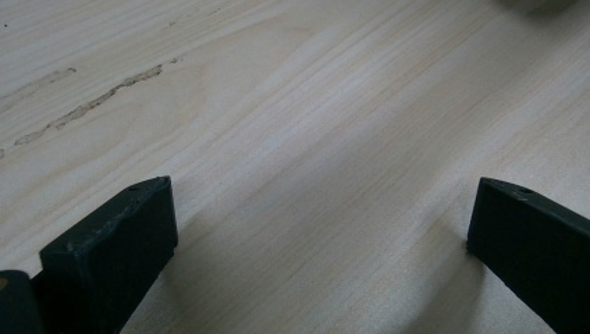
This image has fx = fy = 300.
### How far back from the lens is the spot at (511, 285)?
a) 7cm
b) 4cm
a) 7cm

### how far apart the spot at (6, 127) and the spot at (498, 144)
a) 12cm
b) 20cm
b) 20cm

### I'm wondering how far the spot at (518, 291) is from the spot at (370, 187).
a) 5cm
b) 22cm
c) 11cm
a) 5cm

### Work out how far the spot at (370, 187) is from the camera's viewpoint.
a) 11cm
b) 8cm
a) 11cm

### Distance from the spot at (476, 59) to the spot at (541, 242)?
a) 7cm
b) 16cm
c) 4cm
d) 10cm
d) 10cm

